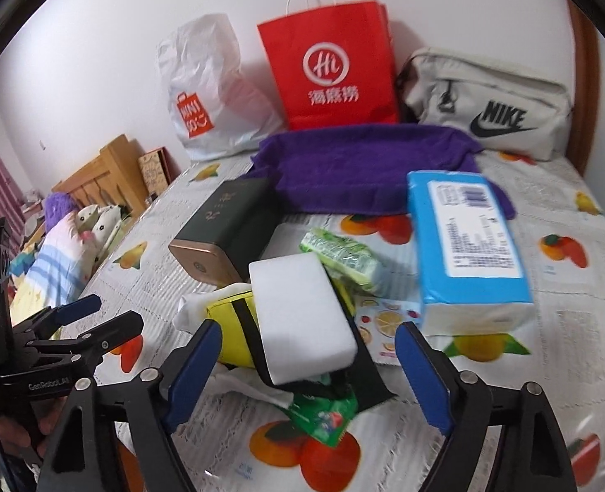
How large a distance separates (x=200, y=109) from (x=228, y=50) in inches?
5.23

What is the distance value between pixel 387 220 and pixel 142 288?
13.23 inches

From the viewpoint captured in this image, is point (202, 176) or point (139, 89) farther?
point (139, 89)

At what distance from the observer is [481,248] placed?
0.519 feet

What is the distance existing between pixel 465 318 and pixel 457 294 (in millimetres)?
26

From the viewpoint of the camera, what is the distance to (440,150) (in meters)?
0.35

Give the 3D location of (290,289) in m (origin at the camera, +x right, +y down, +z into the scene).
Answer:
(-0.008, 0.028, 0.161)

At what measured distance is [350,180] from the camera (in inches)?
13.75

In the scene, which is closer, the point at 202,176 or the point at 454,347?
the point at 454,347

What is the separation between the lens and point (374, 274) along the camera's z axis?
18.2cm

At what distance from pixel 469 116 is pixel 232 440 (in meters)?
0.54

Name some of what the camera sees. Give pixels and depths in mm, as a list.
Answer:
- yellow pouch (236, 326): 170 mm

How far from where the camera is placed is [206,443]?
0.15m

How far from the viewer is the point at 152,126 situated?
73.6 cm

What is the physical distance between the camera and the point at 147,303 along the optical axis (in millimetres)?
282

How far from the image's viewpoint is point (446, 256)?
16.3 cm

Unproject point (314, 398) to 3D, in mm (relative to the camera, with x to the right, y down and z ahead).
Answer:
(8, 113, 166)

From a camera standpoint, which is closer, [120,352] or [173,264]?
[120,352]
